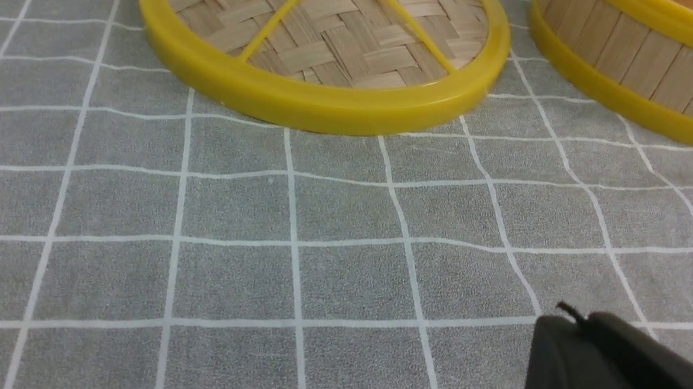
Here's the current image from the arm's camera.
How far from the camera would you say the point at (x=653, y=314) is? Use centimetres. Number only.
27
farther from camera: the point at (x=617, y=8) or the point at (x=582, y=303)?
point at (x=617, y=8)
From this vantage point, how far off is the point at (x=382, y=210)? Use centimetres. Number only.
29
